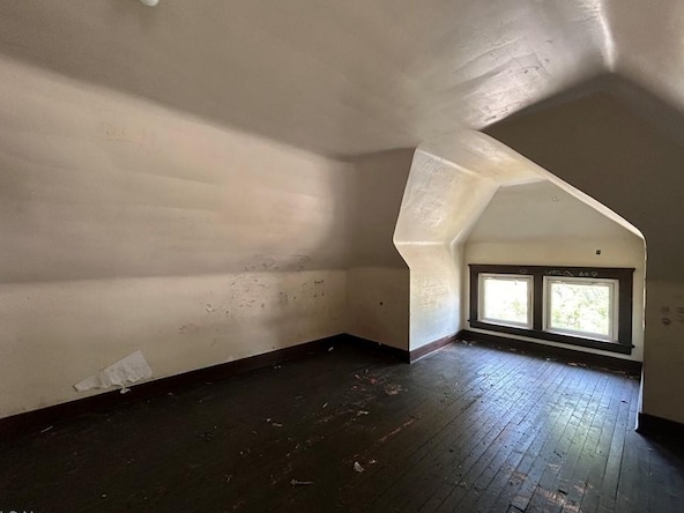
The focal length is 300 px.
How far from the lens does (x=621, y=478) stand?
1.69 m

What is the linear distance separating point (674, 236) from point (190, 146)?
341 centimetres

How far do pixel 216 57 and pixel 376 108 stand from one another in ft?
3.18

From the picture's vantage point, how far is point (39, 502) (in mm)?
1650

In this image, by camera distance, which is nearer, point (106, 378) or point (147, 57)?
point (147, 57)

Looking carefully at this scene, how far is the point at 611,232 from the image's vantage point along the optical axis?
329 centimetres

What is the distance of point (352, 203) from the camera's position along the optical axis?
3.49m

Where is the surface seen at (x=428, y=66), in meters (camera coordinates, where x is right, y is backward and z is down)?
(0.45, -1.54, -0.98)

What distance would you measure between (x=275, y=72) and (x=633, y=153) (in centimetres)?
225

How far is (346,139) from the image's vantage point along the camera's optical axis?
249cm

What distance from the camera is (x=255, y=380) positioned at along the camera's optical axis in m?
3.21

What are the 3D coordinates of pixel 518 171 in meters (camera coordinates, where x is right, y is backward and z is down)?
(2.04, -3.41, -0.98)

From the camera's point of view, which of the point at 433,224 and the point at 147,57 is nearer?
the point at 147,57

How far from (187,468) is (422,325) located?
9.16 feet

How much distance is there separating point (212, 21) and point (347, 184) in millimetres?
2085

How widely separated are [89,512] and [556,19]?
317 cm

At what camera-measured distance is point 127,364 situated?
9.05ft

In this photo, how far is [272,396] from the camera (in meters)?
2.83

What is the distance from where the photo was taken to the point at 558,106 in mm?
1885

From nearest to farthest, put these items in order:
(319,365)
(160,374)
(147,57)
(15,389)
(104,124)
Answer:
(147,57)
(104,124)
(15,389)
(160,374)
(319,365)

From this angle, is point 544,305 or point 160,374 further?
point 544,305

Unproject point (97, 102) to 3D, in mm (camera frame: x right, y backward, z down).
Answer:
(-1389, -1778, -882)

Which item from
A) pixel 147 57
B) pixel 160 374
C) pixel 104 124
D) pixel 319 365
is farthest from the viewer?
pixel 319 365
